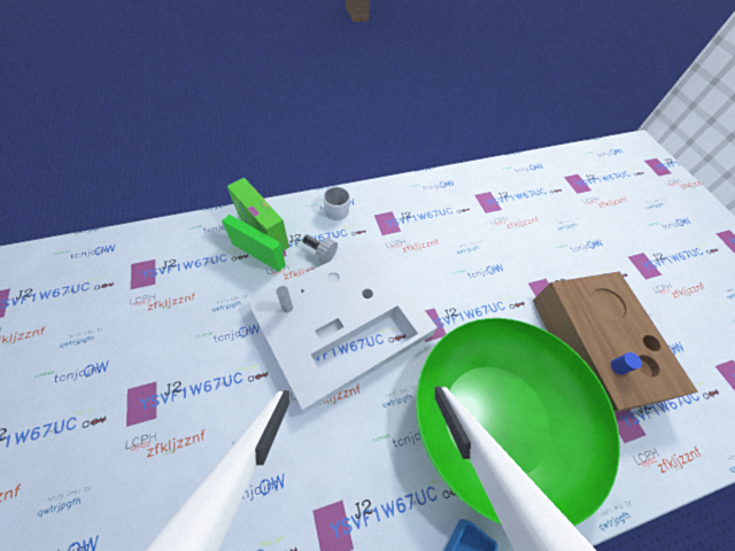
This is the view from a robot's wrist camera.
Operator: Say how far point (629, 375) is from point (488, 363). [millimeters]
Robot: 162 mm
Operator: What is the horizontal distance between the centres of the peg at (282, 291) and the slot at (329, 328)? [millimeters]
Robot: 66 mm
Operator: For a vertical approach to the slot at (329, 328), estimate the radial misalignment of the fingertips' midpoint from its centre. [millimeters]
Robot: 152 mm
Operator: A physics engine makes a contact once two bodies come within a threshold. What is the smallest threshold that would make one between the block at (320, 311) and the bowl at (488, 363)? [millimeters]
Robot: 25 mm
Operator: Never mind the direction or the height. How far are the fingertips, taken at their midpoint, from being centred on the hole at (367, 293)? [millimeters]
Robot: 204 mm
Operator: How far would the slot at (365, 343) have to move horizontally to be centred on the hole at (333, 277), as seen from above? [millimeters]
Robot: 109 mm
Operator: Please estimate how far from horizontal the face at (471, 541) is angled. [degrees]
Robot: 0 deg
